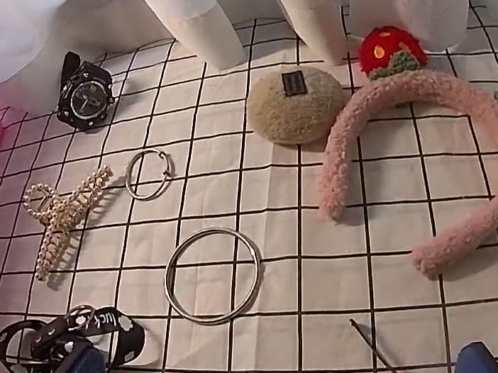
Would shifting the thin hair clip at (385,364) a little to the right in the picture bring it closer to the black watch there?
No.

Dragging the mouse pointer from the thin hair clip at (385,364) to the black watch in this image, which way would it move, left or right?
Left.

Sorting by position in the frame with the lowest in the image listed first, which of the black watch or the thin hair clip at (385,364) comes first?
The thin hair clip.

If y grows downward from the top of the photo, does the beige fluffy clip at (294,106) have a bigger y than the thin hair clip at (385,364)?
No.

